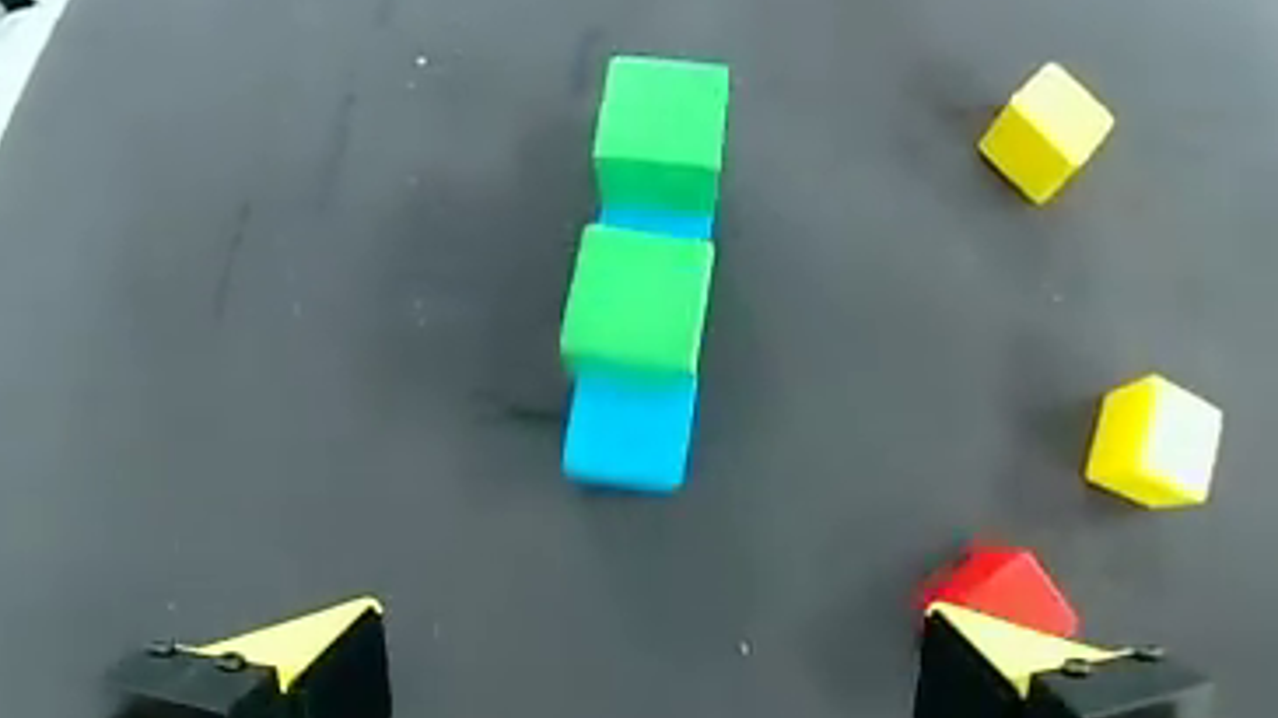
From the viewpoint of this photo, the green cube at (635, 309) is 160 mm away.
The estimated width of the green cube at (635, 309) is 30 mm.
